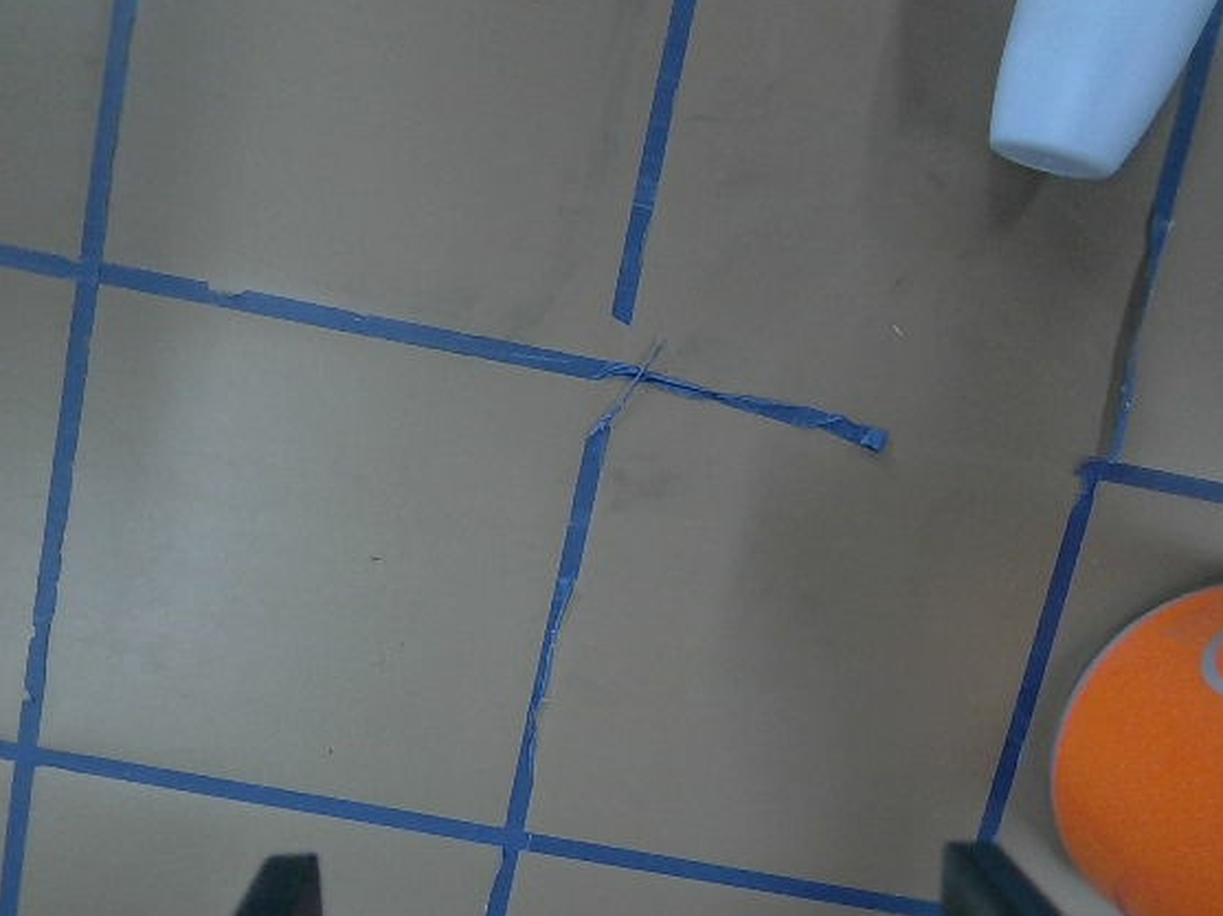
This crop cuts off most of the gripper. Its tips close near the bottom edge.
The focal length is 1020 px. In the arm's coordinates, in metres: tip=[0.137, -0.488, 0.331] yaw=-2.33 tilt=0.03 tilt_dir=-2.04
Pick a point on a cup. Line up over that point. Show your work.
Cup: pixel (1094, 73)
Spot straight below the gripper: (559, 558)
Error right in the picture ≈ 0.220 m
Error up in the picture ≈ 0.203 m
Picture right, in the arm's axes = (cos(yaw), sin(yaw)) = (cos(-2.33), sin(-2.33)) = (-0.688, -0.725)
Picture up, in the arm's axes = (-sin(yaw), cos(yaw)) = (0.725, -0.688)
Move = error right · picture right + error up · picture up = 0.220 · (-0.688, -0.725) + 0.203 · (0.725, -0.688) = (-0.004, -0.299) m
Target = tip + move = (0.137, -0.488) + (-0.004, -0.299) = (0.133, -0.787) m
Length of the move = √((-0.004)² + (-0.299)²) = 0.299 m
Lined up already (within 0.02 m)? 0.299 ≥ 0.02, so no
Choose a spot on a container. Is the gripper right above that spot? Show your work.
Container: pixel (1160, 765)
Spot straight below the gripper: (559, 558)
Error right in the picture ≈ 0.247 m
Error up in the picture ≈ -0.081 m
Picture right, in the arm's axes = (cos(yaw), sin(yaw)) = (cos(-2.33), sin(-2.33)) = (-0.688, -0.725)
Picture up, in the arm's axes = (-sin(yaw), cos(yaw)) = (0.725, -0.688)
Move = error right · picture right + error up · picture up = 0.247 · (-0.688, -0.725) + (-0.081) · (0.725, -0.688) = (-0.229, -0.123) m
Target = tip + move = (0.137, -0.488) + (-0.229, -0.123) = (-0.092, -0.611) m
Length of the move = √((-0.229)² + (-0.123)²) = 0.260 m
Lined up (within 0.02 m)? 0.260 ≥ 0.02, so no
